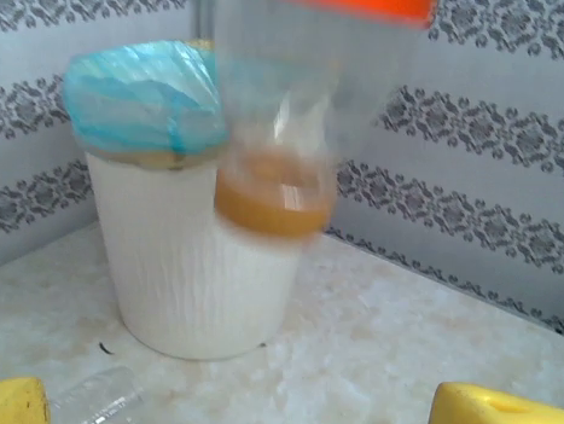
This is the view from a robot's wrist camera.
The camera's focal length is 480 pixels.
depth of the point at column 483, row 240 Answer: About 28 in from the camera.
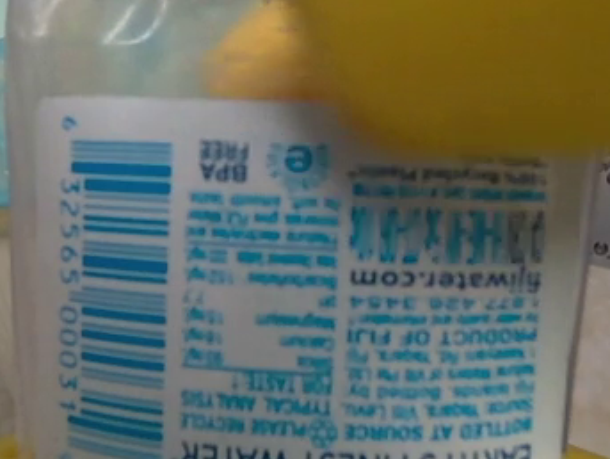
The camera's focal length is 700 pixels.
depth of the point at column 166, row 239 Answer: About 2 in from the camera.
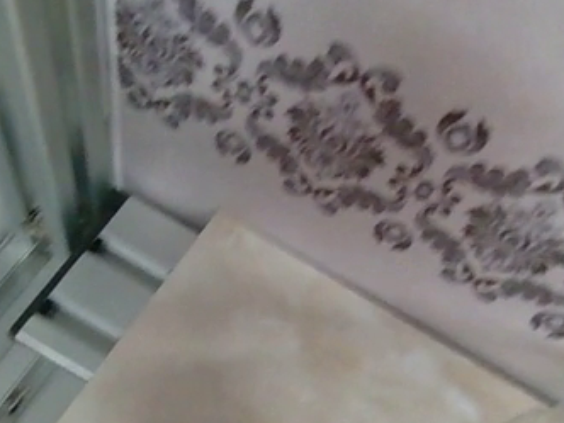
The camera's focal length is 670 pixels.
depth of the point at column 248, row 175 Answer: About 9 in from the camera.
